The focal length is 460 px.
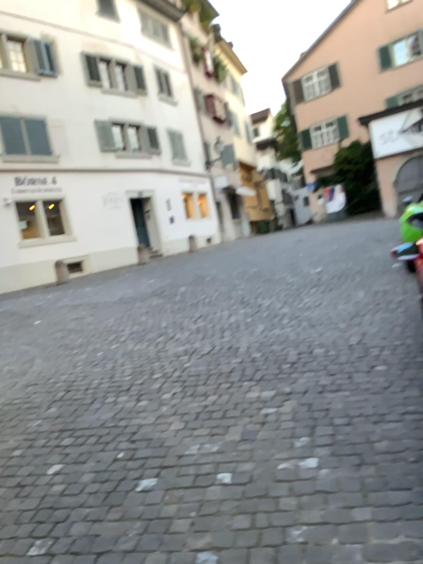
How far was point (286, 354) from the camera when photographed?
409 cm

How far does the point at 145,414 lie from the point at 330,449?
1.48 m

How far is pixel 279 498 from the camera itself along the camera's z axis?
6.97 ft

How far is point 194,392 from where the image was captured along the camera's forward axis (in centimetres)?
366

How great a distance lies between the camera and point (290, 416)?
2.90 m

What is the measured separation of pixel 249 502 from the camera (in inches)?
84.4

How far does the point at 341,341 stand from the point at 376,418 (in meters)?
1.49

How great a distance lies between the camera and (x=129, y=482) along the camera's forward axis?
8.26 feet

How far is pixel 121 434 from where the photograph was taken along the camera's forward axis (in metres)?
3.14

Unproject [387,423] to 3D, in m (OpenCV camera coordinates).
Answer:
(1.00, 0.83, 2.61)

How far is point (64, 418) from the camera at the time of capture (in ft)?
11.9

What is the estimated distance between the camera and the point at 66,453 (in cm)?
300

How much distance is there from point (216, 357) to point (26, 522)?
238cm

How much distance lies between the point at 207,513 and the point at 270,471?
0.40 m

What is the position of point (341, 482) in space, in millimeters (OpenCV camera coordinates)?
(611, 963, 2154)

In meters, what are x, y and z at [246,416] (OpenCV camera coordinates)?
(0.24, 0.92, 3.03)
